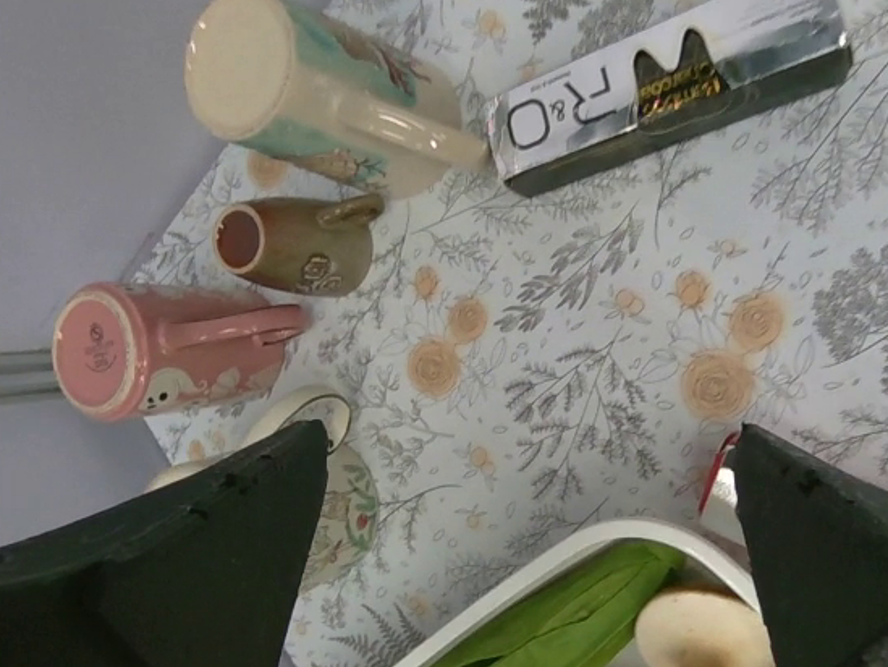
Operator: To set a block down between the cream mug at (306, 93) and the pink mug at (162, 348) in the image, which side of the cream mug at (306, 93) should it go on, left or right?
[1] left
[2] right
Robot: 1
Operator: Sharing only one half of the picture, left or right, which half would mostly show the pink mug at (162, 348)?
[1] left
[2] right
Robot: 1
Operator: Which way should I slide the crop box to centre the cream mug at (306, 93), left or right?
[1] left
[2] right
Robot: 1
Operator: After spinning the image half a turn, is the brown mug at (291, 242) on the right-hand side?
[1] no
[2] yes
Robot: 2
